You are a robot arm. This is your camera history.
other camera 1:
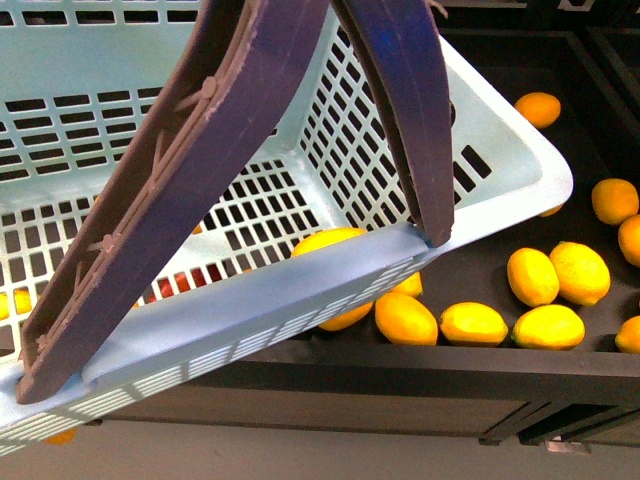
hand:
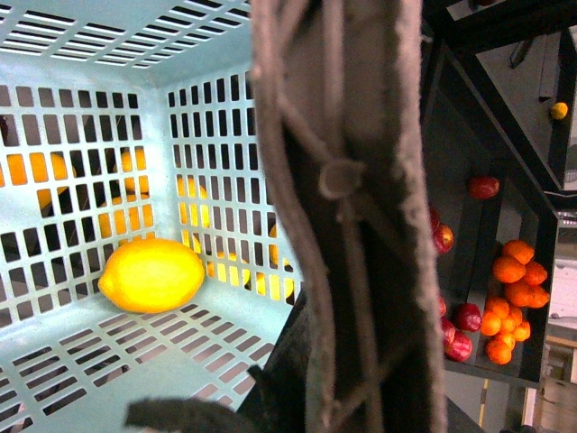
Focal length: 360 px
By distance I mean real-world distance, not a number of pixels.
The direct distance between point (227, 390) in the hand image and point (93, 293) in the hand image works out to 15.6 cm.
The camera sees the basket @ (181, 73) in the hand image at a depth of 29.2 cm.
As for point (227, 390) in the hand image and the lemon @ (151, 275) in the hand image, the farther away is the lemon @ (151, 275) in the hand image.
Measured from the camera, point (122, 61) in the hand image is 27.1 cm away.
